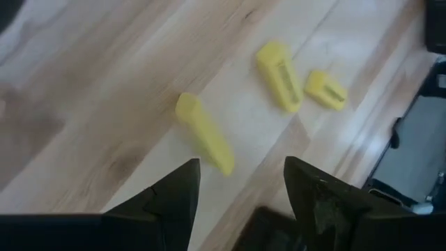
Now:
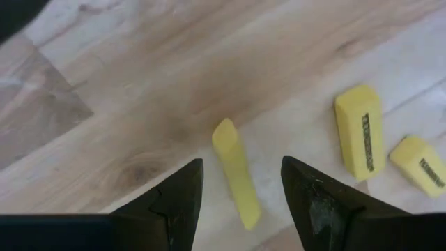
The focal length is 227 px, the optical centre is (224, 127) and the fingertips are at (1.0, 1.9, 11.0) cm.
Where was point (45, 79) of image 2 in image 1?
[6, 102]
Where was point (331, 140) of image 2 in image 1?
[262, 87]
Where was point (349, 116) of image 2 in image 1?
[268, 67]
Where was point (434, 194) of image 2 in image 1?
[339, 107]
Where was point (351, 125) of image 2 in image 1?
[272, 73]
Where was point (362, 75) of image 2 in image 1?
[268, 33]
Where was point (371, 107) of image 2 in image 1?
[281, 55]
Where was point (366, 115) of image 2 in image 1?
[280, 62]
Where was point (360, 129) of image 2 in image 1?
[279, 73]
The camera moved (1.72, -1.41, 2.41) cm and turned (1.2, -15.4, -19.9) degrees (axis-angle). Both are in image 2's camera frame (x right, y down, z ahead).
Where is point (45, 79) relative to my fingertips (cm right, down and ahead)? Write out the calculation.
Same point in image 1: (6, 102)
Lens distortion: small
Without the rotation = (6, 102) rotated by (-1.2, 15.4, 19.9) degrees = (117, 60)
Shift in x = 117 - 45 = 72 px
Pixels from centre = 117 - 224 = -107 px
Depth = (focal length * move right - pixels from centre * move ahead) / shift = (227 * 1.72 - (-107) * 2.41) / 72 = (390.44 - (-257.87)) / 72 = 648.31 / 72 = 9.0 cm
Right of the camera = (x - centre x) * depth / focal length = (45 - 224) * 9.0 / 227 = -7.1 cm
Down from the camera = (y - centre y) * depth / focal length = (79 - 127) * 9.0 / 227 = -1.9 cm
From the fingertips = (right, down, depth) - fingertips = (-7.1, -1.9, 9.0) - (1.0, 1.9, 11.0) = (-8.1, -3.8, -2.0) cm
Would closing now pinch that exact spot? no
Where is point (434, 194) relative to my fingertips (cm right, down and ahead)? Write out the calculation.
Same point in image 1: (339, 107)
Lens distortion: small
Without the rotation = (339, 107) rotated by (-1.2, 15.4, 19.9) degrees = (428, 169)
Shift in y = 169 - 194 = -25 px
Pixels from centre = 169 - 127 = 42 px
Depth = (focal length * move down - pixels from centre * move ahead) / shift = (227 * (-1.41) - 42 * 2.41) / (-25) = (-320.07 - 101.22) / (-25) = -421.29 / (-25) = 16.9 cm
Right of the camera ~ 15.9 cm
Down from the camera ~ 5.0 cm
From the fingertips = (right, down, depth) - fingertips = (15.9, 5.0, 16.9) - (1.0, 1.9, 11.0) = (14.9, 3.1, 5.9) cm
Would closing now pinch that exact spot? no
